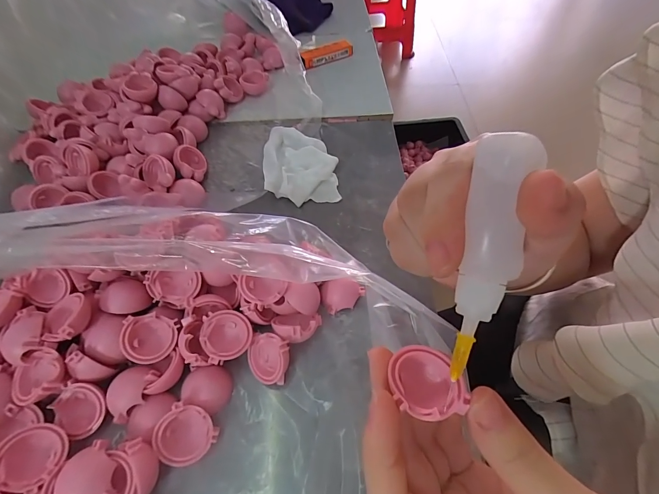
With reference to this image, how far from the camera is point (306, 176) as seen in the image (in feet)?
0.939

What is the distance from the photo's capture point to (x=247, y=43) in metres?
0.403

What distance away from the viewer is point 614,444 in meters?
0.230

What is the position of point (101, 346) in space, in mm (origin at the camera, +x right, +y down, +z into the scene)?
(-135, 59, 196)

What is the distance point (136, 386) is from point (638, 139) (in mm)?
369

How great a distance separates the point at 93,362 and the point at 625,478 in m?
0.332

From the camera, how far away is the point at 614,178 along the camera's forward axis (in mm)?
253

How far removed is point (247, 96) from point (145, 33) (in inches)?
8.93

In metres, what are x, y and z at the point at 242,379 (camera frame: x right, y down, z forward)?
(-0.054, 0.083, 0.206)

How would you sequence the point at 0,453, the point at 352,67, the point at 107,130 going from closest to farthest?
the point at 0,453 → the point at 107,130 → the point at 352,67

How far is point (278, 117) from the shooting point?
1.152 feet

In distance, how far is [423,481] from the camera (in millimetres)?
130

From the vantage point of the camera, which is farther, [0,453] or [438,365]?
[0,453]

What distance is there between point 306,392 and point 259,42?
0.405 m

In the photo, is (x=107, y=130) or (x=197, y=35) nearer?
(x=107, y=130)

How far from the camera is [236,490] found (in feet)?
0.568

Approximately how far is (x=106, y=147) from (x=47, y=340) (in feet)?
0.599

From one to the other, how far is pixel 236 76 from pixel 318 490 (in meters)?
0.383

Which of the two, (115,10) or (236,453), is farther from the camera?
(115,10)

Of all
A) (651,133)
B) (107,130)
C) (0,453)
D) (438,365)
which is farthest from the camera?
(107,130)

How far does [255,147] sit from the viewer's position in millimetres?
325

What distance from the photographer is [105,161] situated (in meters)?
0.298

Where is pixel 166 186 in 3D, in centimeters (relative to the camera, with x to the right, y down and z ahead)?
(-13.2, -5.0, 26.8)
